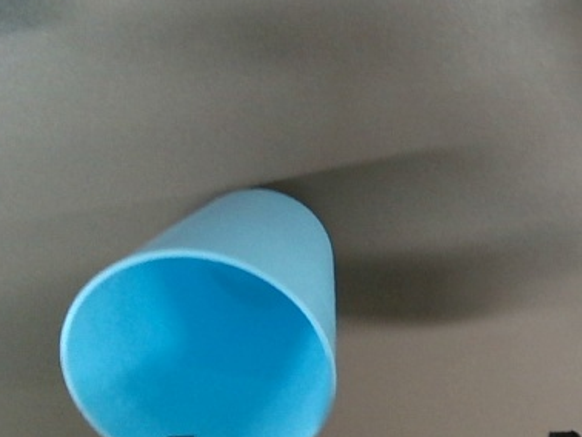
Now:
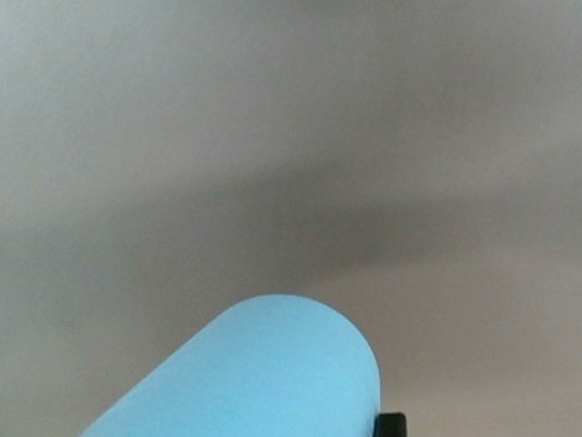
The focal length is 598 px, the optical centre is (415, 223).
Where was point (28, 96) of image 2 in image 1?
out of view
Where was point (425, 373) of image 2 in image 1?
out of view
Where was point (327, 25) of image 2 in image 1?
[51, 138]
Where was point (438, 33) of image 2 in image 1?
[179, 148]
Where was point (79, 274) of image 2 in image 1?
out of view
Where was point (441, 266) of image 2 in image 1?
hidden
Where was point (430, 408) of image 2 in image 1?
out of view
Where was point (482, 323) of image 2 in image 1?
out of view
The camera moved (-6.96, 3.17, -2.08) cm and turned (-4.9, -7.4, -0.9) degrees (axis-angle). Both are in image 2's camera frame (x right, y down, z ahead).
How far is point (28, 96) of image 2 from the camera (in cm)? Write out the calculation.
In image 1: out of view, so can't triangulate
Estimated depth: about 28.7 cm
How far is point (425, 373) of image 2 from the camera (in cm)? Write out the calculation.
In image 1: out of view, so can't triangulate
Estimated depth: about 33.7 cm
